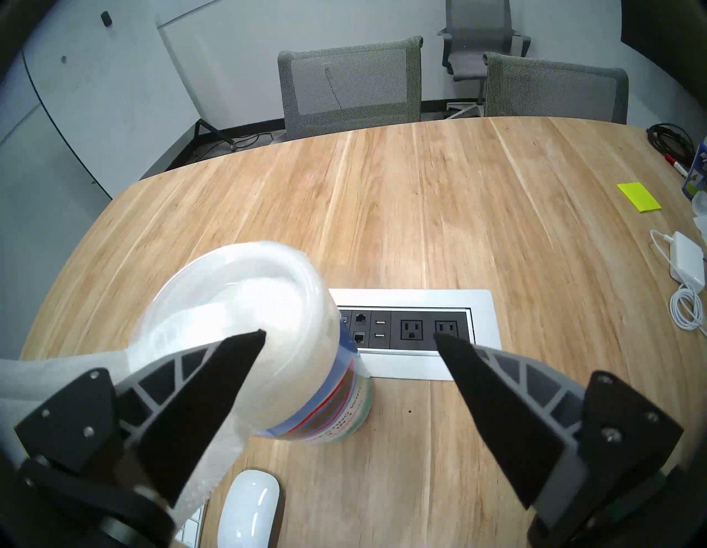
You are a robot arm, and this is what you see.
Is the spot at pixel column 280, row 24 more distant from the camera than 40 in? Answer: Yep
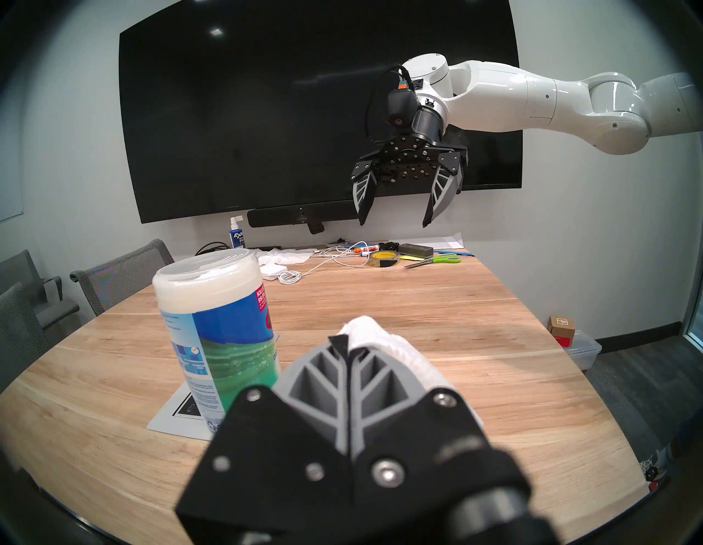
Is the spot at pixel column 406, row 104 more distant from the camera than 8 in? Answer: Yep
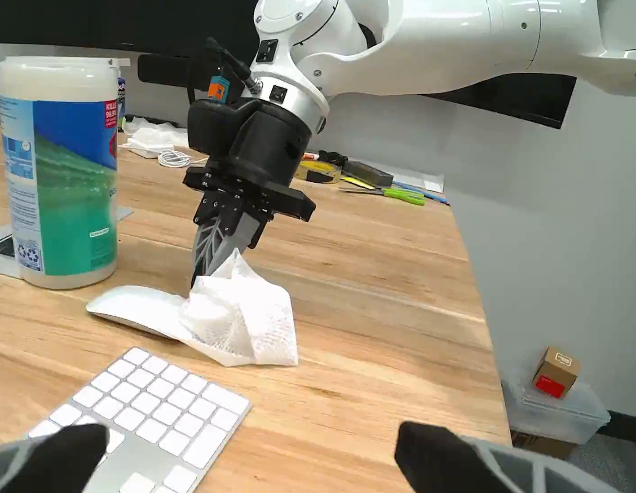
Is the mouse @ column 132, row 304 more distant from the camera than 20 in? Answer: Nope
